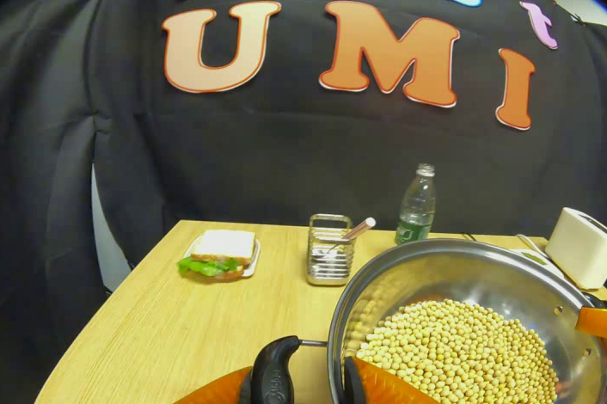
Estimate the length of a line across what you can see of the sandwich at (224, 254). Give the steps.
Real span ~ 10.9 cm
Endpoints: (190, 252), (252, 257)
Span in the image = sqrt((252 - 190)**2 + (257 - 252)**2) = 62 px
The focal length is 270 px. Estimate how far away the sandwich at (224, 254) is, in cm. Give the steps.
Depth = focal length * real span / span in the image = 270 * 10.9 / 62 = 47.5 cm
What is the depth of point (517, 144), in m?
0.572
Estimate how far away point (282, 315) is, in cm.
39.7
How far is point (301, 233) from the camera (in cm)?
65.8
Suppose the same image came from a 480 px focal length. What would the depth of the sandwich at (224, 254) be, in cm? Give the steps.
Depth = focal length * real span / span in the image = 480 * 10.9 / 62 = 84.4 cm
